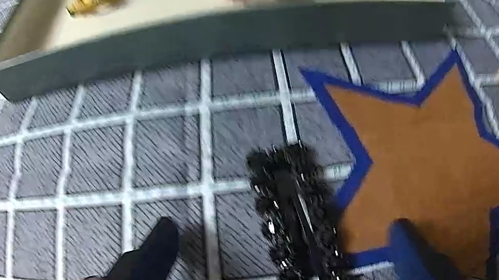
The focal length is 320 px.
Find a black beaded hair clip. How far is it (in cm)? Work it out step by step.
Pixel: (294, 208)
Opposite edges: (269, 248), (336, 226)
Size in the image = √((336 - 269)² + (248 - 226)²) = 71 px
Real size ≈ 2.7 cm
Distance from the camera = focal length · real size / size in the image = 320 · 2.7 / 71 = 12.2 cm
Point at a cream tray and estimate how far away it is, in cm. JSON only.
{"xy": [189, 23], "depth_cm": 13.9}
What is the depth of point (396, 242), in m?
0.104
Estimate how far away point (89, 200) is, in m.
0.127
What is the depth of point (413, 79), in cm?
16.4
